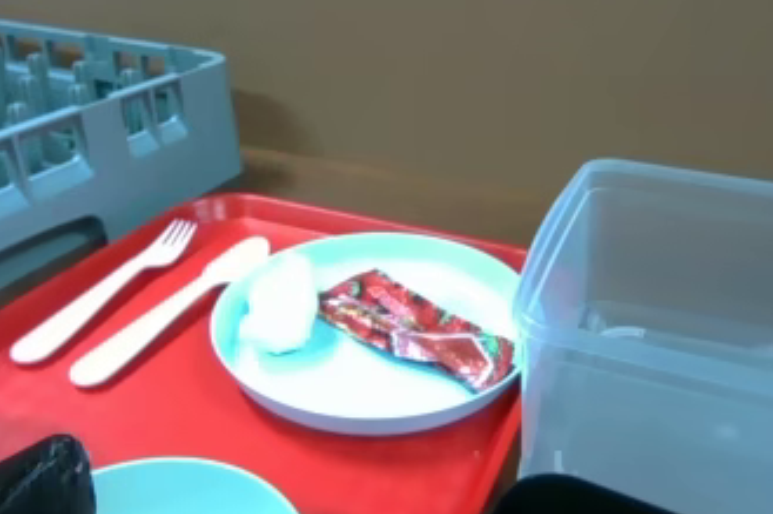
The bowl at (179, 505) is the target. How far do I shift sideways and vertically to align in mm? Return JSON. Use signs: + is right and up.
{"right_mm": -104, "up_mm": -151}
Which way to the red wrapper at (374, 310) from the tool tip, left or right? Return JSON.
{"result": "left"}
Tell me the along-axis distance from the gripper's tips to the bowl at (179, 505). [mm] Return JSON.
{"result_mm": 136}
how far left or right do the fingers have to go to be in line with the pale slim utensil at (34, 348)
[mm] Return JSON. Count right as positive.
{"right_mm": -232}
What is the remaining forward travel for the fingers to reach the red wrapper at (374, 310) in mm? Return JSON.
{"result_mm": 306}
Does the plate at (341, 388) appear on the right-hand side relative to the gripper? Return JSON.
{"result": false}
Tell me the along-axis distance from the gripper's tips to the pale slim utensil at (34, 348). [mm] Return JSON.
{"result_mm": 265}
